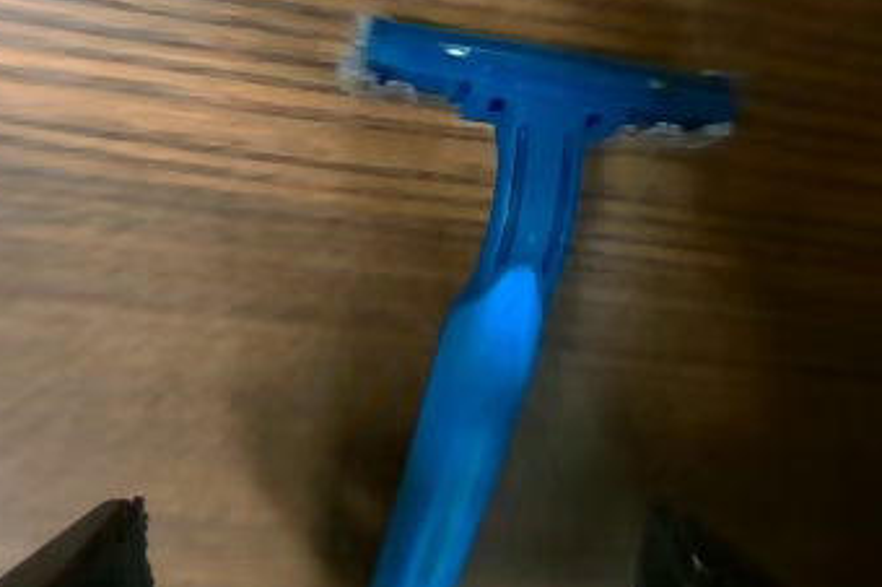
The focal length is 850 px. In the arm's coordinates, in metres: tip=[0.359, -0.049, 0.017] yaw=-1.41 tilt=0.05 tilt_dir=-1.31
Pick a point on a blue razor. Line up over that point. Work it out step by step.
Blue razor: at (561, 99)
Going straight down, the gripper lands at: (384, 392)
Gap right in the picture ≈ 0.019 m
Gap up in the picture ≈ 0.047 m
Picture right, in the arm's axes = (cos(yaw), sin(yaw)) = (cos(-1.41), sin(-1.41)) = (0.160, -0.987)
Picture up, in the arm's axes = (-sin(yaw), cos(yaw)) = (0.987, 0.160)
Move = gap right · picture right + gap up · picture up = 0.019 · (0.160, -0.987) + 0.047 · (0.987, 0.160) = (0.049, -0.011) m
Goal = tip + move = (0.359, -0.049) + (0.049, -0.011) = (0.408, -0.060) m
Distance to move = √(0.049² + (-0.011)²) = 0.050 m
Lined up before the move (within 0.02 m)? 0.050 ≥ 0.02, so no
